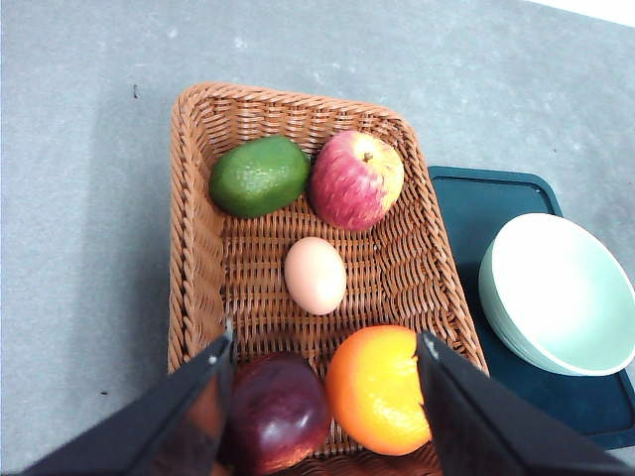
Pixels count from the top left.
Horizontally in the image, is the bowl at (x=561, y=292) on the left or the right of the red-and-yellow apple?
right
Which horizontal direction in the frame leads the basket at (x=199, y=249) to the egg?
right
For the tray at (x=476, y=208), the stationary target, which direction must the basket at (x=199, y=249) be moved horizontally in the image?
right
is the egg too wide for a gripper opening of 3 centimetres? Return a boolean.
true
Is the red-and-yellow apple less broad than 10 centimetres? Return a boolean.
true
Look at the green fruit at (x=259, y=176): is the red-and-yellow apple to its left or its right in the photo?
right
